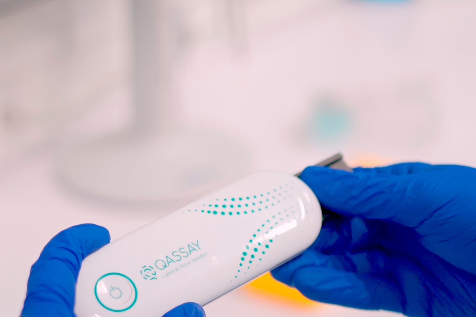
To grasp the handheld device at (196, 254), what opening width is needed? Round it. Tell me briefly. -> The breadth of the handheld device at (196, 254) is about 4 cm.
Roughly how long would you say the handheld device at (196, 254) is? Round it. Tell me briefly. -> End to end, the handheld device at (196, 254) spans about 12 cm.
